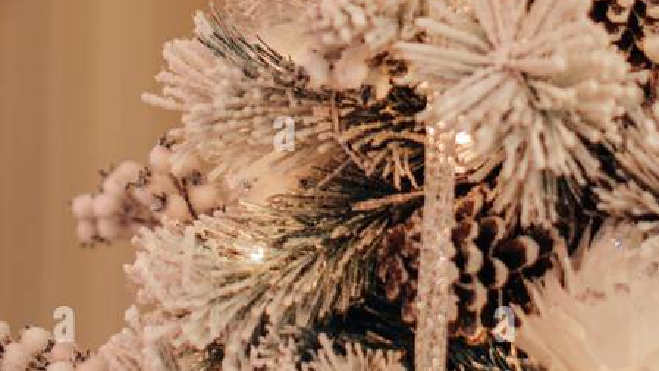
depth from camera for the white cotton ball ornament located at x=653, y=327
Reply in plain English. In this image, the depth of the white cotton ball ornament located at x=653, y=327 is roughly 99.1 cm.
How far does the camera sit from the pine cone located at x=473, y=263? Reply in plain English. The distance from the camera to the pine cone located at x=473, y=263 is 104.7 cm.
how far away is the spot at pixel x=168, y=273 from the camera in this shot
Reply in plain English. Looking through the camera, the spot at pixel x=168, y=273 is about 107.0 cm away.
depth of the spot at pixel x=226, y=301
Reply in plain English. Along the camera's viewing axis, the spot at pixel x=226, y=301 is 104.7 cm out.
